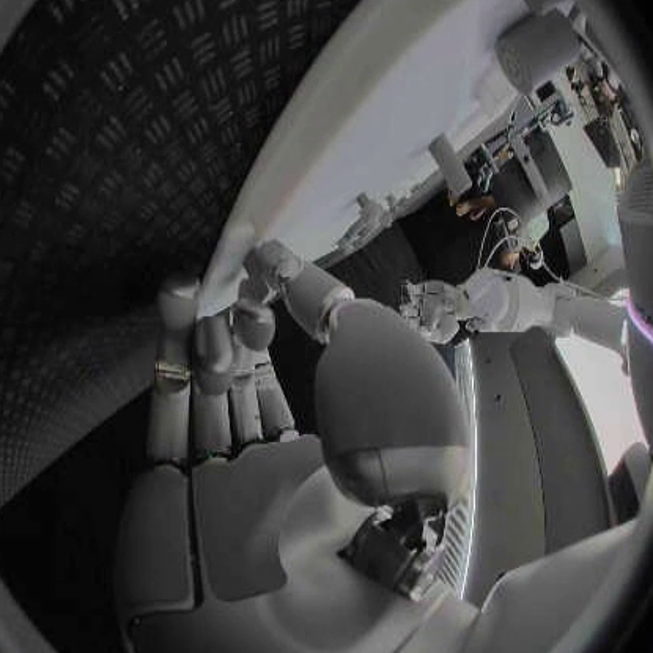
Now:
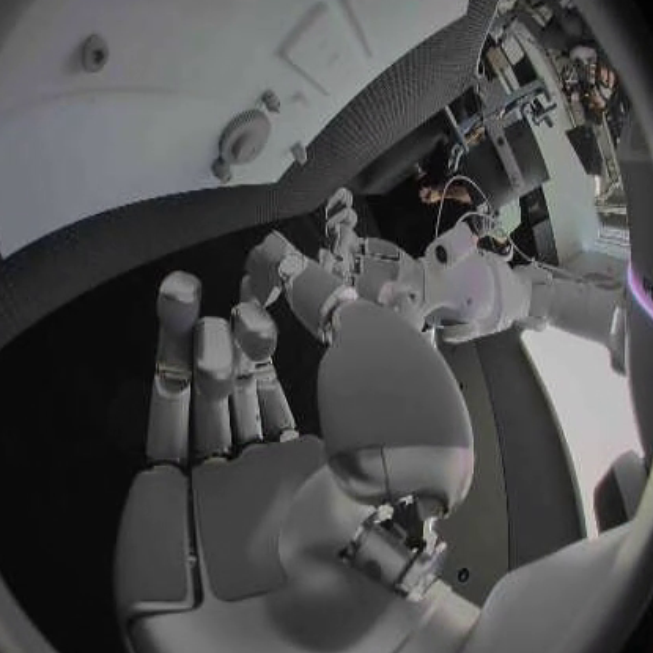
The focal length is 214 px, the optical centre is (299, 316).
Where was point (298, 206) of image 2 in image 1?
[357, 246]
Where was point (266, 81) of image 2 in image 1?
[391, 191]
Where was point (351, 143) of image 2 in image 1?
[410, 197]
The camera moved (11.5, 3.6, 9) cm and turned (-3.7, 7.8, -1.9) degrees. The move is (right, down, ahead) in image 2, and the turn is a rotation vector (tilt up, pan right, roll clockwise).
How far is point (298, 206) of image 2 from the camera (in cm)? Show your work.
Same point in image 1: (357, 246)
Lens distortion: too large to triangulate
Estimated depth ≈ 62.9 cm
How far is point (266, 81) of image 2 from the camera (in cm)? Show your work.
Same point in image 1: (391, 191)
Lens distortion: too large to triangulate
Estimated depth ≈ 14.8 cm
